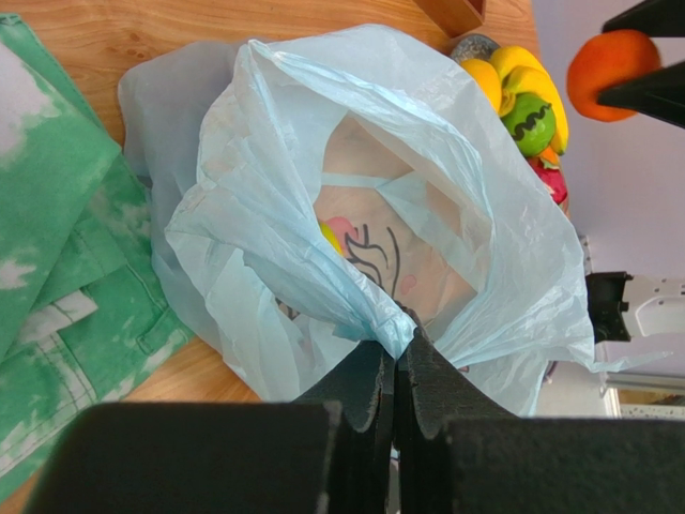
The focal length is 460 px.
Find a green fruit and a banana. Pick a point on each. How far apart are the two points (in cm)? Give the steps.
Green fruit: at (530, 122), depth ≈ 57.4 cm
Banana: at (489, 74), depth ≈ 50.9 cm
Gap across the image ≈ 7.2 cm
Depth gap = 57.4 - 50.9 = 6.5 cm
Total distance = sqrt(gap across the image^2 + depth gap^2) = sqrt(7.2^2 + 6.5^2) = 9.7 cm
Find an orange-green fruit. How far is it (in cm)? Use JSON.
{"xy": [615, 58], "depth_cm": 34.7}
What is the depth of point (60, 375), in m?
0.23
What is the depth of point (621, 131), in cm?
80.0
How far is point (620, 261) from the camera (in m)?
0.87
